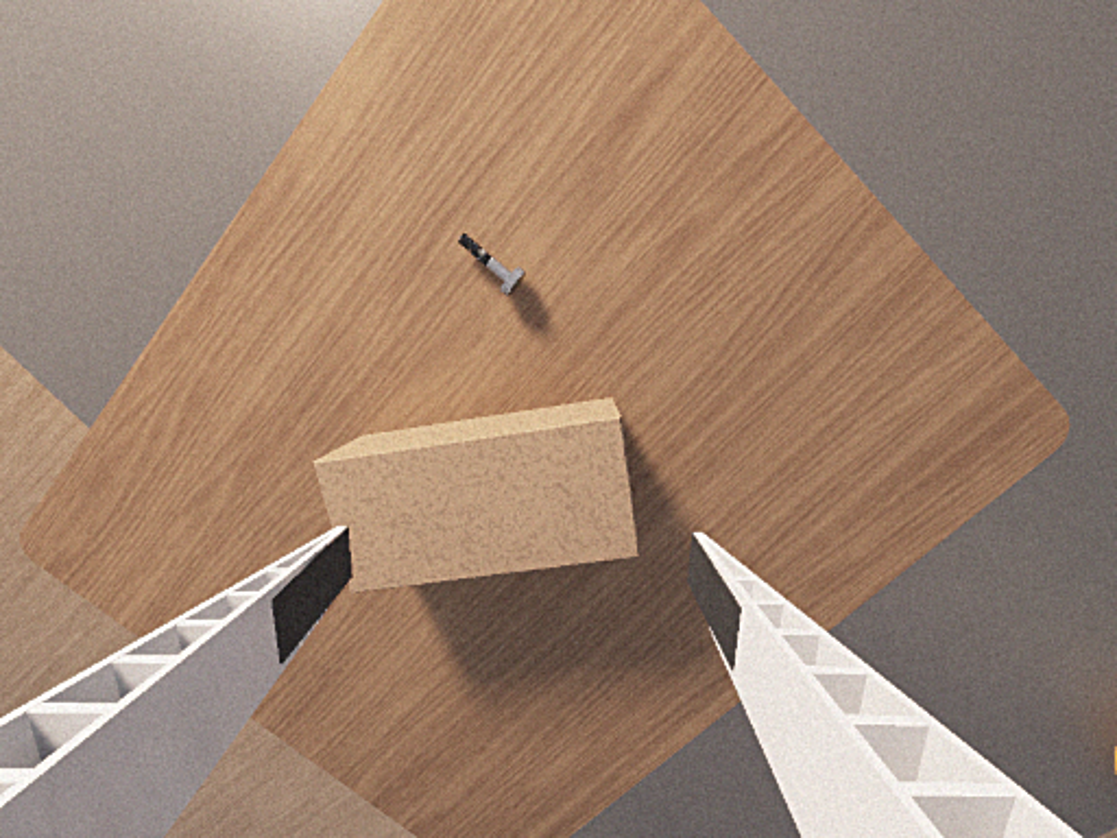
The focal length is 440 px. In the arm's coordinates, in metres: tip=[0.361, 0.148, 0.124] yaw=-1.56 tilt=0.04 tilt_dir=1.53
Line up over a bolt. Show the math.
Bolt: at (494, 265)
Where the gripper would land: (536, 487)
Gap right in the picture ≈ -0.024 m
Gap up in the picture ≈ 0.093 m
Picture right, in the arm's axes = (cos(yaw), sin(yaw)) = (cos(-1.56), sin(-1.56)) = (0.011, -1.000)
Picture up, in the arm's axes = (-sin(yaw), cos(yaw)) = (1.000, 0.011)
Move = gap right · picture right + gap up · picture up = -0.024 · (0.011, -1.000) + 0.093 · (1.000, 0.011) = (0.093, 0.025) m
Target = tip + move = (0.361, 0.148) + (0.093, 0.025) = (0.454, 0.173) m
Length of the move = √(0.093² + 0.025²) = 0.096 m
Lined up before moving (within 0.02 m)? 0.096 ≥ 0.02, so no
